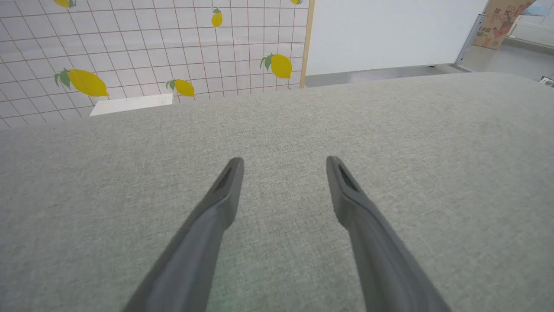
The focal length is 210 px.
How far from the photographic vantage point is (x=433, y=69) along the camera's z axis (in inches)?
51.87

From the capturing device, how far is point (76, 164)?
15.3 centimetres

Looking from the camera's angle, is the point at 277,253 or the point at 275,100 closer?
the point at 277,253

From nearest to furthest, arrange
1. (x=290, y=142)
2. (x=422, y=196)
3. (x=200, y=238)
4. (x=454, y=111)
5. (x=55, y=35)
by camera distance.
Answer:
1. (x=200, y=238)
2. (x=422, y=196)
3. (x=290, y=142)
4. (x=454, y=111)
5. (x=55, y=35)

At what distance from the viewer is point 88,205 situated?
0.125 metres

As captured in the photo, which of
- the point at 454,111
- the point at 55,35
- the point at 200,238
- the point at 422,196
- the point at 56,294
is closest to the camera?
the point at 200,238

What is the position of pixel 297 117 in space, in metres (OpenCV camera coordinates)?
(0.022, -0.031, 0.214)

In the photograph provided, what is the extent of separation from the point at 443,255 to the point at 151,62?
744 millimetres

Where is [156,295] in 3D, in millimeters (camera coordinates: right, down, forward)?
(-29, 35, 49)

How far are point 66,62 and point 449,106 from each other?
840 mm

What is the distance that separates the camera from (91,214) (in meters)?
0.120

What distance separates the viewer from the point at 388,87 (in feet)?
0.932

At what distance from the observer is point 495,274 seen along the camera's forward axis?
100mm

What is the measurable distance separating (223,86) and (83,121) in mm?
562

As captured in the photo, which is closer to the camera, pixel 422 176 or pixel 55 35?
pixel 422 176

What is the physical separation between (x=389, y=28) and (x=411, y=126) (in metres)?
1.061

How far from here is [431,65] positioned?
126.1 centimetres

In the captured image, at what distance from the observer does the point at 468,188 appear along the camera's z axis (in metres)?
0.142

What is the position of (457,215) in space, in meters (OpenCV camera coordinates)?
(0.112, 0.042, 0.126)

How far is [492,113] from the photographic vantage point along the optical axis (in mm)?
235

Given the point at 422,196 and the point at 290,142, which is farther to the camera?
the point at 290,142

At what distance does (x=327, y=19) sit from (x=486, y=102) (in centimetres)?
78.7

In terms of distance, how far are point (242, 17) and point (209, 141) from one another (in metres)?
0.579
